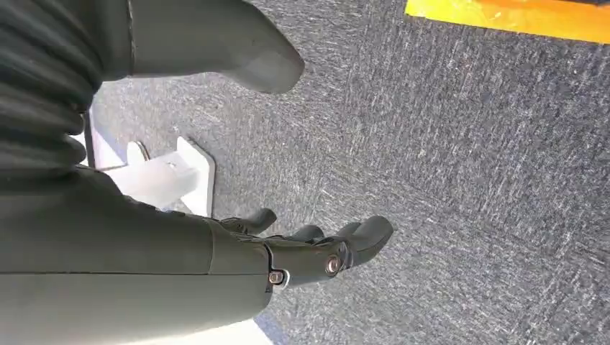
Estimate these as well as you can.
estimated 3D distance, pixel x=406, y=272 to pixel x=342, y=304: 0.242 meters
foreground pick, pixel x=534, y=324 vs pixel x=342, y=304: Pixel x=534, y=324
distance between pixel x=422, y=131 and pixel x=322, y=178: 0.286 meters
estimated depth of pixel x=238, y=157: 1.030 meters
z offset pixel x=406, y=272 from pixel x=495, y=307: 0.112 meters
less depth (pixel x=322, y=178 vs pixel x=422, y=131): Pixel x=422, y=131
